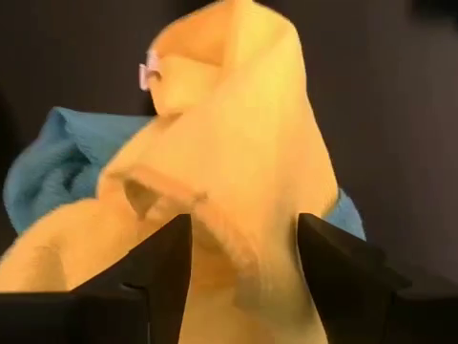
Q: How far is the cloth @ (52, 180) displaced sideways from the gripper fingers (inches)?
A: About 3.7in to the left.
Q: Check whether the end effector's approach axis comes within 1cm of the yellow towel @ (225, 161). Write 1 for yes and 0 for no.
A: 0
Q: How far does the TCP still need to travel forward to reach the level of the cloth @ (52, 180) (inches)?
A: I'd say 2.0in.
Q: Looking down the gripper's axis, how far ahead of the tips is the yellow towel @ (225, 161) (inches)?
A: That'd be 0.5in.
